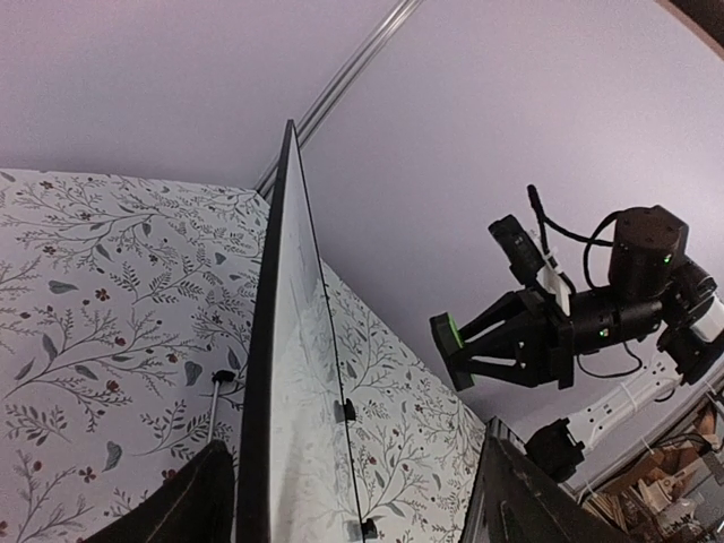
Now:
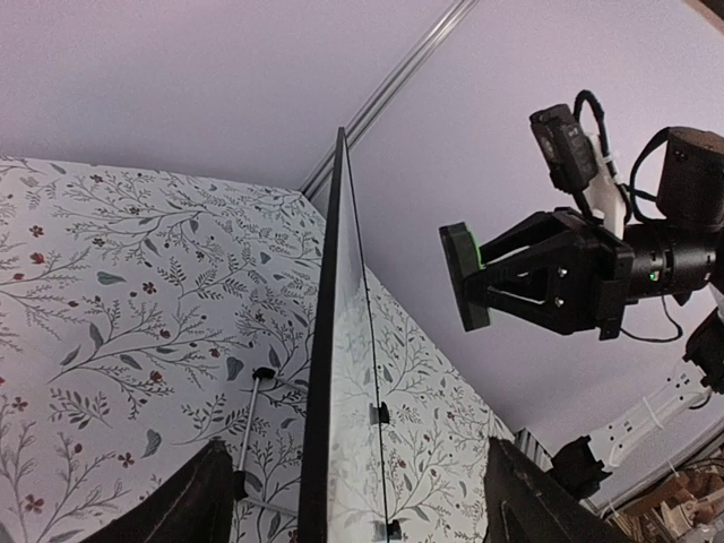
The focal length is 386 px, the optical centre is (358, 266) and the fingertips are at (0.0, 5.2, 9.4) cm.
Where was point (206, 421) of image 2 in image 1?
[167, 429]
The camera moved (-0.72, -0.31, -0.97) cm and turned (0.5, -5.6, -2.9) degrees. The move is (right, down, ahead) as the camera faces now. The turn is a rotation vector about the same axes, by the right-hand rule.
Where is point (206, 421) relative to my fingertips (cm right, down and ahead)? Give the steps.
In image 1: (167, 429)
Lens distortion: too large to triangulate
Estimated depth ≈ 30.7 cm
Right of the camera ≈ -13.6 cm
Down from the camera ≈ 13.8 cm
Offset = (right, down, depth) - fingertips = (-13.6, 13.8, 30.7) - (0.0, 5.2, 9.4) = (-13.6, 8.6, 21.3) cm
Would closing now pinch that exact spot? no
